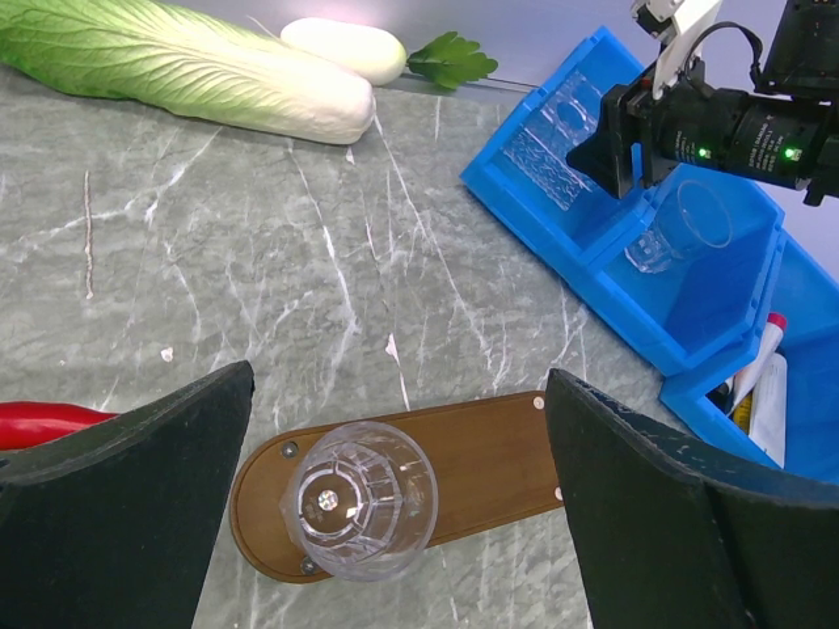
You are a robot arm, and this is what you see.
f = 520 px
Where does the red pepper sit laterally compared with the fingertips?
16.7 centimeters to the left
